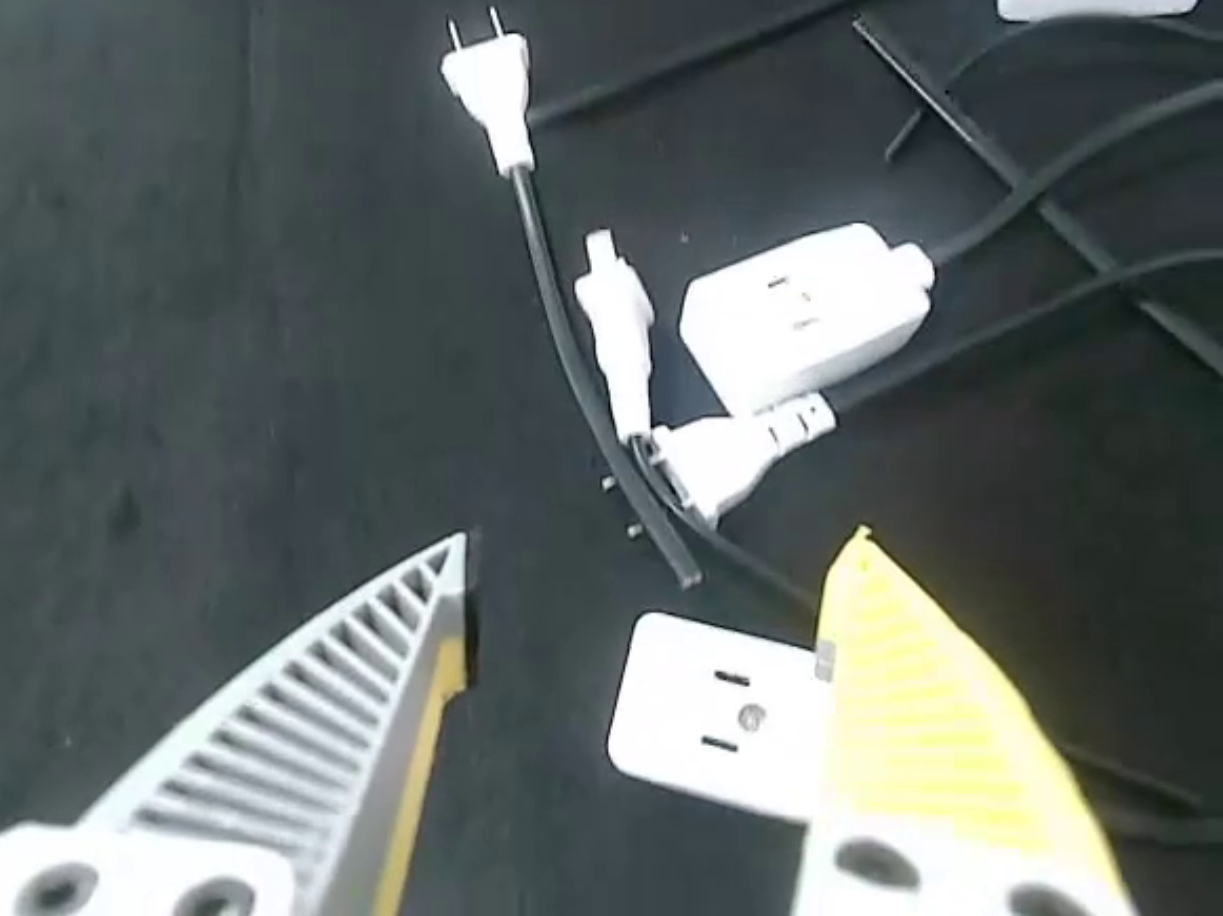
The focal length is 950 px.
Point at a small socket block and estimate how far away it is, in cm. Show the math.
Location: (718, 714)
Opposite edges: (704, 797), (744, 635)
Span in pixels = √((744 - 704)² + (797 - 635)²) = 167 px
Real span ≈ 2.9 cm
Distance from the camera = focal length × real span / span in pixels = 950 × 2.9 / 167 = 16.5 cm
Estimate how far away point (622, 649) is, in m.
0.19
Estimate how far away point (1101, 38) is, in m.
0.25
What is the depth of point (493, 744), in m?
0.19
